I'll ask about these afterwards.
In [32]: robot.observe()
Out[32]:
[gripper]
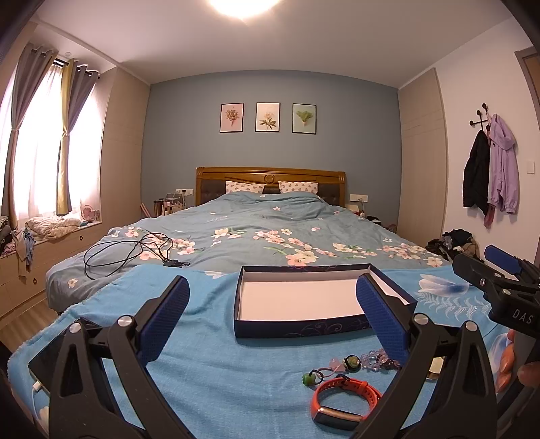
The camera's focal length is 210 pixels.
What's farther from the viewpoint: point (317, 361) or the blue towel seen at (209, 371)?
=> point (317, 361)
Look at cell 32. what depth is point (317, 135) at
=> 2.38 m
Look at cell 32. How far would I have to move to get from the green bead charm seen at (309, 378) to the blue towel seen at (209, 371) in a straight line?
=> 0.11 m
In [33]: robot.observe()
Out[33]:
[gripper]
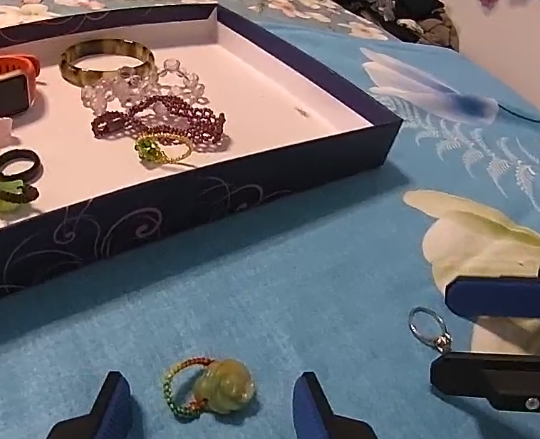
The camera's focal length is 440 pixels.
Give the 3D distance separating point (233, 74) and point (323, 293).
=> 0.18 m
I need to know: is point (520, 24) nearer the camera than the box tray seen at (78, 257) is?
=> no
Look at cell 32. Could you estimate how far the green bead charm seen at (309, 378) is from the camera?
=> 0.17 m
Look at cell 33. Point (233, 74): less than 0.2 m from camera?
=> no
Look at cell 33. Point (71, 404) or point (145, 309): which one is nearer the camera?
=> point (71, 404)
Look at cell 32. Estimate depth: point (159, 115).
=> 2.37 m
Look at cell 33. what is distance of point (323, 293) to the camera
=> 0.17 m
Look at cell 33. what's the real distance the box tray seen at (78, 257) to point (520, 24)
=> 1.76 m
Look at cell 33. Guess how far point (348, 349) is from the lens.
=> 0.15 m
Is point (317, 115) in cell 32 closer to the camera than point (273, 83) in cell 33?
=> no
